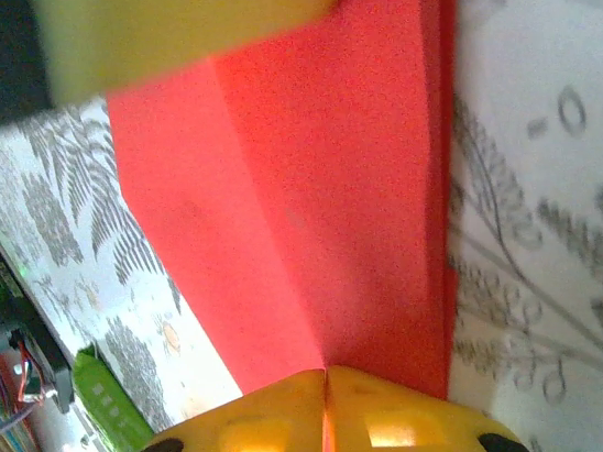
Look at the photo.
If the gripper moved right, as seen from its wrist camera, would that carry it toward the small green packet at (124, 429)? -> no
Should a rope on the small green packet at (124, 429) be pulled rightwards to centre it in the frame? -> yes
